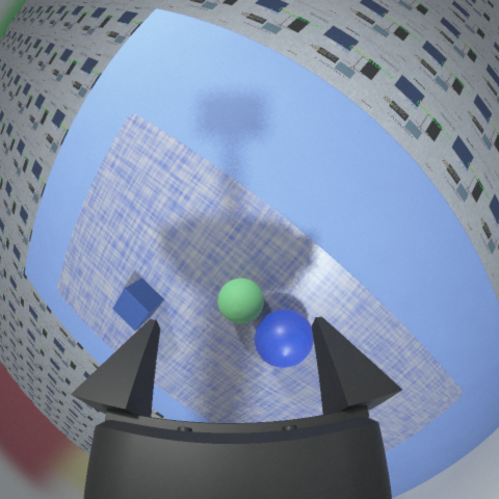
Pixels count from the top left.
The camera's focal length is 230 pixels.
Operator check: the block left or right of TCP? Reply in plain English.
Answer:
Relative to the gripper, the block is on the left.
Distance from the jaw tips to the block along the approach axis? Reply in plain English.
Answer:
To be level with the block, the gripper must still advance 72mm.
How far am I from the ball near x=284, y=338, measured at the fingertips? Reply in plain English.
Answer:
Right now, the ball near x=284, y=338 is 83mm from the gripper tips.
